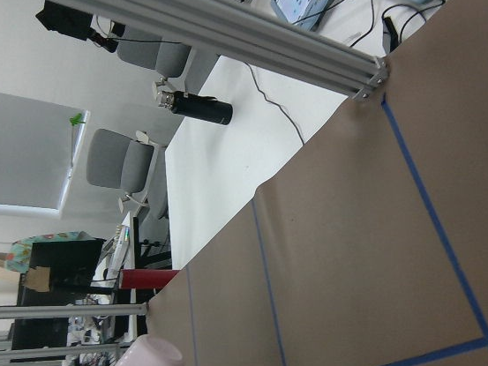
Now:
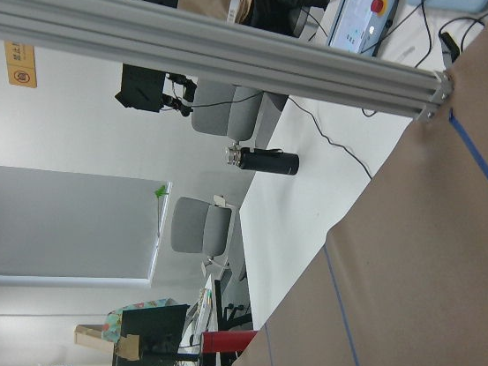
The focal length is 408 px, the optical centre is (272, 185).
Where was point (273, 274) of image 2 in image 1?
[196, 219]
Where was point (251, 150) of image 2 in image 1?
[185, 95]
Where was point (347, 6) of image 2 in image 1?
out of view
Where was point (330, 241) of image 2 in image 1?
[258, 196]
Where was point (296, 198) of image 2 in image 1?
[227, 148]
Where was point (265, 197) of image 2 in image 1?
[194, 142]
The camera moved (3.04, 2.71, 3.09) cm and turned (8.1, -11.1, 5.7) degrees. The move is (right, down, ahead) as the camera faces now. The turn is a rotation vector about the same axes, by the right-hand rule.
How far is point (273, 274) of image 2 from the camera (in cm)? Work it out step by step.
Same point in image 1: (196, 219)
Lens distortion: small
Without the rotation = (196, 219) rotated by (-8.1, 11.1, -5.7) degrees = (282, 281)
Disparity in x = 282 - 273 = 9 px, too small to triangulate
Estimated depth ≈ 135.5 cm
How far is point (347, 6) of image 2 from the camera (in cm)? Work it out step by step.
Same point in image 1: out of view, so can't triangulate
Estimated depth ≈ 96.3 cm
